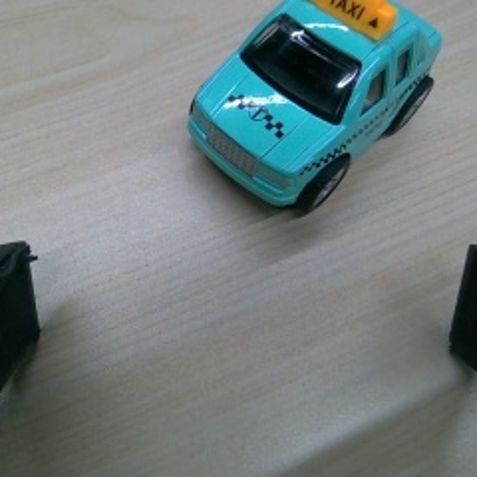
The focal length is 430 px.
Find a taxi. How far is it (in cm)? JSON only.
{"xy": [311, 94], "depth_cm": 10.4}
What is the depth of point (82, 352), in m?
0.100
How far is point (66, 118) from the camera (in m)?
0.129
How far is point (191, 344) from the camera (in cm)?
10.1
